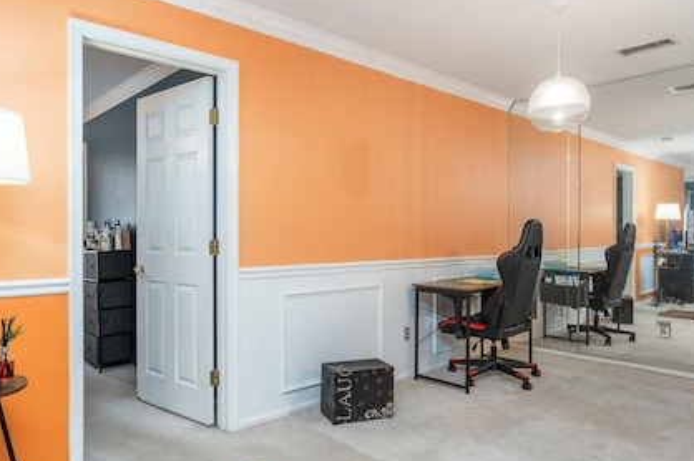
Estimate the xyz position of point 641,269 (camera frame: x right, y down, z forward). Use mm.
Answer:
(2657, 362, 4687)

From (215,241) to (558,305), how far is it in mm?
3714

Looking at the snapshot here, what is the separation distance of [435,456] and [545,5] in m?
2.70

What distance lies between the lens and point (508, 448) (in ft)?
9.12

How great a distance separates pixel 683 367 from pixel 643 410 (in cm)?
125

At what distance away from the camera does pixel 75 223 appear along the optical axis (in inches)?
92.8

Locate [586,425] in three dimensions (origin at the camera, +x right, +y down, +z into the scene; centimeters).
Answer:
(148, 122, 315)

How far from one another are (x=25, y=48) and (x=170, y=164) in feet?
3.96

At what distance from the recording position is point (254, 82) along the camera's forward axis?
3.13 meters

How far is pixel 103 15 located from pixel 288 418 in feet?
8.33

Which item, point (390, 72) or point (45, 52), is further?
point (390, 72)

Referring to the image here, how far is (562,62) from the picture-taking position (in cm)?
420

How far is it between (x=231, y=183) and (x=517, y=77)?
2919mm

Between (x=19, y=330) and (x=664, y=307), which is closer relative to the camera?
(x=19, y=330)

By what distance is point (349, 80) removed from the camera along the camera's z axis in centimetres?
373

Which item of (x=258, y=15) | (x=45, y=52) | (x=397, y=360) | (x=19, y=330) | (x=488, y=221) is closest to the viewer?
(x=19, y=330)

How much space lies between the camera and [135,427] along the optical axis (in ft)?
9.77

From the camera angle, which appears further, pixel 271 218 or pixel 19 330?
pixel 271 218

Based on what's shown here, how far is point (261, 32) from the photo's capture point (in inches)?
125

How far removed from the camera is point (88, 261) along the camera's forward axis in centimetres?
436

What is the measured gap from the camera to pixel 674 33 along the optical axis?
3.67m

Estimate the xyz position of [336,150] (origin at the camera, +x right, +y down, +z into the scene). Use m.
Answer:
(-0.09, -0.57, 3.61)

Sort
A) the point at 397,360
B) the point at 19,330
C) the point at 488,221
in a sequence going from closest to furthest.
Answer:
the point at 19,330
the point at 397,360
the point at 488,221
